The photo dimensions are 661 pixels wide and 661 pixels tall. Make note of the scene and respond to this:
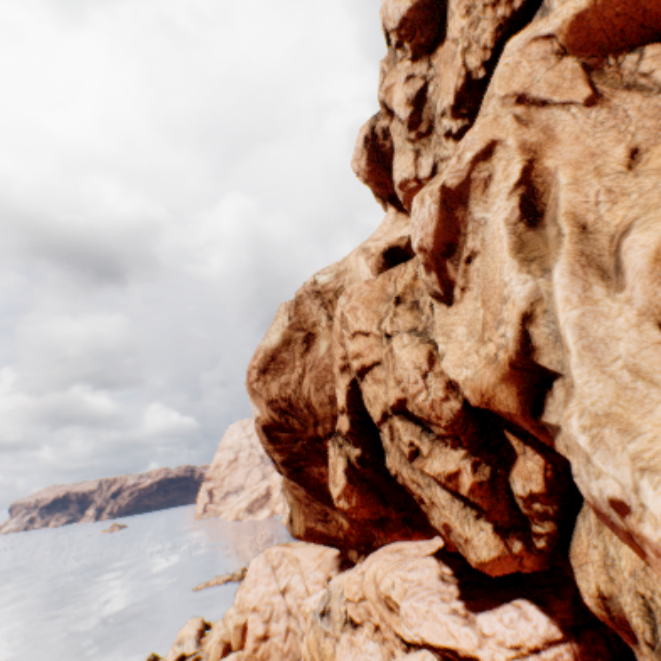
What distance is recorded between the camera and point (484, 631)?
15.6 metres

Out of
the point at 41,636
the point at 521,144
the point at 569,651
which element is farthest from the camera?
the point at 41,636

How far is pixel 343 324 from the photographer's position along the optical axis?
15.5m

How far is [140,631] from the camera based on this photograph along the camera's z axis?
217ft

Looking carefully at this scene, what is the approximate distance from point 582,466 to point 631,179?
5.56 m

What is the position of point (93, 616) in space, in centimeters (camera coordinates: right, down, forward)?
(-3140, 3769, 7675)

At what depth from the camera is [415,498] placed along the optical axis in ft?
51.8

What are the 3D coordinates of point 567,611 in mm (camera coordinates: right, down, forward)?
(6569, 7673, 15341)

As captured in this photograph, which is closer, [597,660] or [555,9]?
[555,9]

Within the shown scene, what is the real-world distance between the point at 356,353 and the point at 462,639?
8700mm

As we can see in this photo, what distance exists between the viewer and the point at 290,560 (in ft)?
132

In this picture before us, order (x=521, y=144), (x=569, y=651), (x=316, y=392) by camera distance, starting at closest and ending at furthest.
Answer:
(x=521, y=144)
(x=569, y=651)
(x=316, y=392)

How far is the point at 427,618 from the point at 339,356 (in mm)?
8653

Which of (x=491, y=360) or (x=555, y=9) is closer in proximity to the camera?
(x=491, y=360)

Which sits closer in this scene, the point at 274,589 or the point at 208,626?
the point at 274,589

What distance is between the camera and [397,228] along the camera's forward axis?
24.2 meters

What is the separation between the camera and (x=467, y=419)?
12.1m

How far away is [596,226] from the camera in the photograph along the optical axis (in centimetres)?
882

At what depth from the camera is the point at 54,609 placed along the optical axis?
84415 mm

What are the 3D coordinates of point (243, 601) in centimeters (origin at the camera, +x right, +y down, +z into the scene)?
(-616, 1931, 4099)

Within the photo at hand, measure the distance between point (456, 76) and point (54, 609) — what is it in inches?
3742

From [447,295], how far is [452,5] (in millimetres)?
9997

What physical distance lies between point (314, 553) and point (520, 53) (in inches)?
1388
